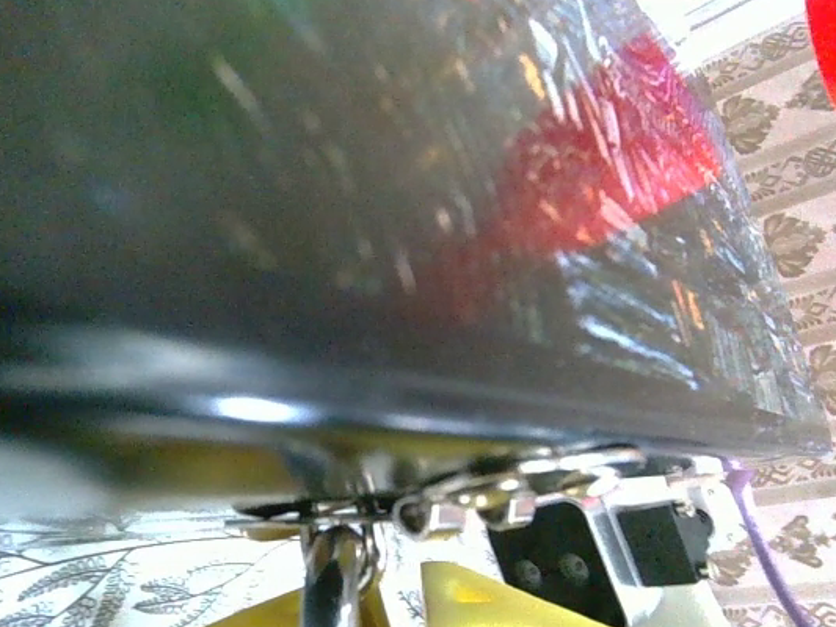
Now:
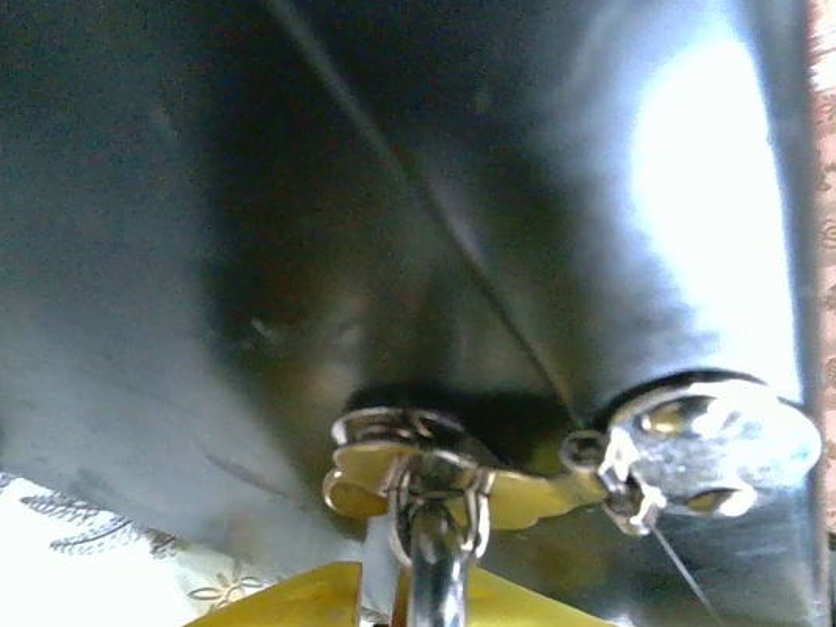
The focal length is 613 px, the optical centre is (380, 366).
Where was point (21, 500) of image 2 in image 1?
[135, 607]
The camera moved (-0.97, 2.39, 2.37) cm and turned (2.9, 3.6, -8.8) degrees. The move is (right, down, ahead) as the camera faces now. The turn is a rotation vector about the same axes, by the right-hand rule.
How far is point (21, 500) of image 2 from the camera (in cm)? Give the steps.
Match in image 1: (135, 607)
Lens distortion: small
With the camera's turn undone = (135, 607) rotated by (-2.9, -3.6, 8.8) degrees = (45, 606)
Shift in y = 606 - 500 = 106 px
Pixels from centre = 606 - 366 = 240 px
Depth = (focal length * move down - pixels from centre * move ahead) / shift = (613 * 2.39 - 240 * 2.37) / 106 = (1465.07 - 568.8) / 106 = 896.27 / 106 = 8.5 cm
